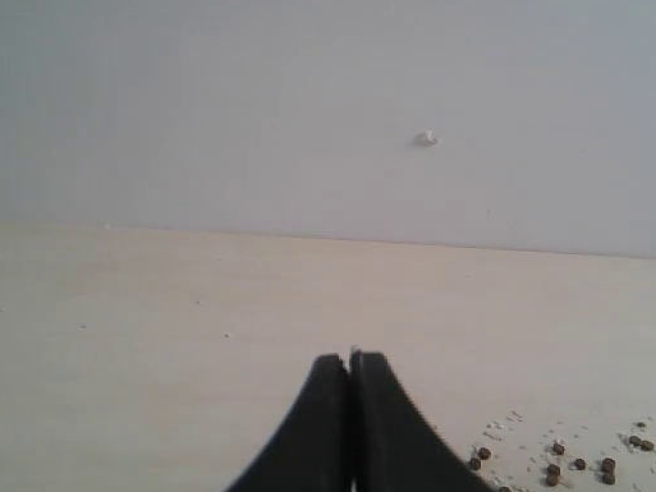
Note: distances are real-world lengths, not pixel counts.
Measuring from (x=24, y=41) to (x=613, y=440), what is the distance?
23.99 inches

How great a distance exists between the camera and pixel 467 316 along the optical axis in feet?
1.921

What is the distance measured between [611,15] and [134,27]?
458mm

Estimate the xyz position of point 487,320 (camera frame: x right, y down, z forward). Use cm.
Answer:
(14.8, 6.8, 58.1)

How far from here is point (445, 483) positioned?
74 millimetres

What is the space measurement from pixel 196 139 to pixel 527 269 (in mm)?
383

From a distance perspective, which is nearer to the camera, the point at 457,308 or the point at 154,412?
the point at 154,412

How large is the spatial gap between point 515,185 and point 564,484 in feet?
1.212

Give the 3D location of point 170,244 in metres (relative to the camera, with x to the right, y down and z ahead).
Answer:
(-0.167, -0.002, 0.675)

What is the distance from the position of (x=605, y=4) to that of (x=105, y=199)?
54.6 cm

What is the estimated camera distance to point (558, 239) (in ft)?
2.395

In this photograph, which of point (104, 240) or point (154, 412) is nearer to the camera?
point (154, 412)

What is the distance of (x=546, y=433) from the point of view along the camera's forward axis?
1.460ft

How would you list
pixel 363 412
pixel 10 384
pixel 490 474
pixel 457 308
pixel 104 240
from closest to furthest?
pixel 363 412
pixel 490 474
pixel 10 384
pixel 457 308
pixel 104 240

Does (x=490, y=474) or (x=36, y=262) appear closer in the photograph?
(x=490, y=474)

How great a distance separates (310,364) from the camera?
0.496m

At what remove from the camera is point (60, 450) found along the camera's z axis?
398 mm

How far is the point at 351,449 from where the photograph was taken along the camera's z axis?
98mm

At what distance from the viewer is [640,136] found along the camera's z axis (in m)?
0.670

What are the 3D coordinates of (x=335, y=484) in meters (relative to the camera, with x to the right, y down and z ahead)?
(0.001, 0.028, 0.076)

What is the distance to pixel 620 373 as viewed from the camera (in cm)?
52.0

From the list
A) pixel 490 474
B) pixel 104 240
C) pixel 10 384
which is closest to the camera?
pixel 490 474

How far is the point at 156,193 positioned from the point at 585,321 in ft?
1.497
